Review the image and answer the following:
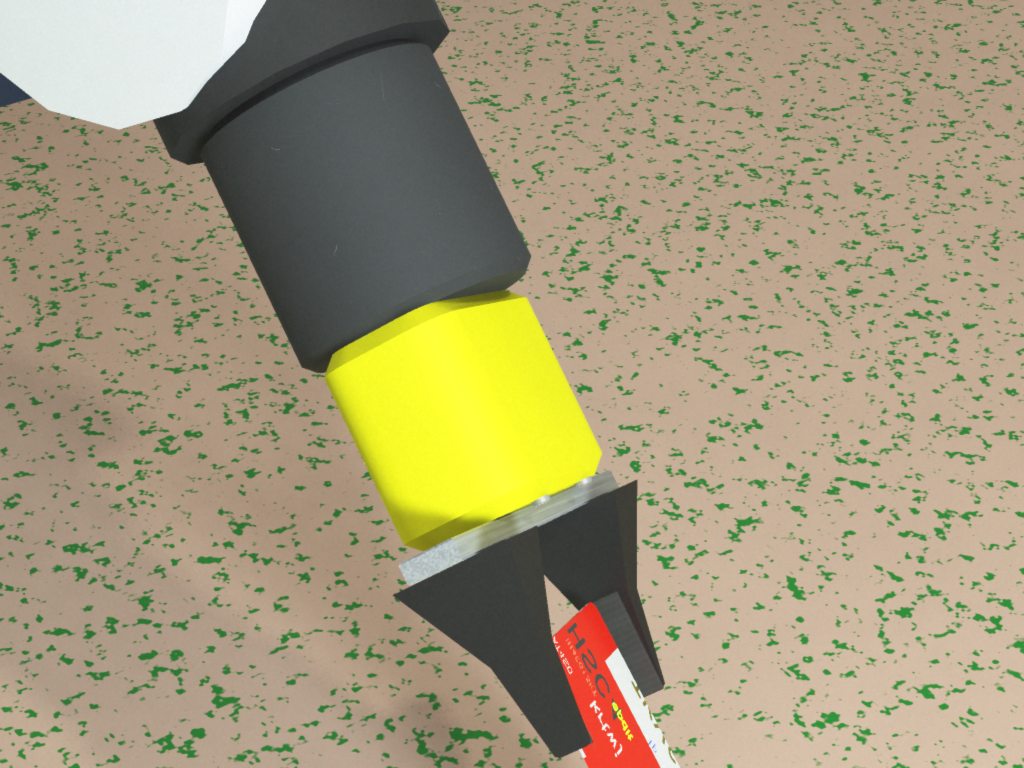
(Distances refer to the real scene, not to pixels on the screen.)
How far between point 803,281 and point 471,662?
29.2cm

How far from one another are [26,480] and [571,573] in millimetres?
321

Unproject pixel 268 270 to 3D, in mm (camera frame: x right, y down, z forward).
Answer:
(-63, -29, 612)

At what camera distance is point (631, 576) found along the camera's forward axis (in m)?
0.652

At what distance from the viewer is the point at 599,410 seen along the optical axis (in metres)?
0.940

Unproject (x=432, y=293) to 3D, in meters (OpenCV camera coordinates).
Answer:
(-0.020, -0.023, 0.595)

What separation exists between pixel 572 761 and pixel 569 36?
56.3 centimetres

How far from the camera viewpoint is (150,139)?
1.143m

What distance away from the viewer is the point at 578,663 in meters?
0.615

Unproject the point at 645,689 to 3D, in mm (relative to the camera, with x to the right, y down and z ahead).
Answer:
(36, 83, 647)

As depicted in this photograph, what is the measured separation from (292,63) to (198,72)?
0.94 inches

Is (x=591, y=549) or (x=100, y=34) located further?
(x=591, y=549)

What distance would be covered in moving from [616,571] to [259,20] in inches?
7.02

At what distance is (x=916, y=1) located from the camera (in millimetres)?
1275

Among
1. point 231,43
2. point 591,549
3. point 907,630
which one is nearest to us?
point 231,43

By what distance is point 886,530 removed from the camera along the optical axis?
2.858 ft

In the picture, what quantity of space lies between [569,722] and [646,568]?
270mm

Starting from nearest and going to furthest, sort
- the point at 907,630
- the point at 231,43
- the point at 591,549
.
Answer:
the point at 231,43
the point at 591,549
the point at 907,630

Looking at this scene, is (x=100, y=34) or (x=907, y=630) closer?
(x=100, y=34)

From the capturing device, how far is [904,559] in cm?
85.6

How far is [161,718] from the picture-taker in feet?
2.577

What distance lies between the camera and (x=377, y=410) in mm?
593

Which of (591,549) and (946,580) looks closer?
(591,549)
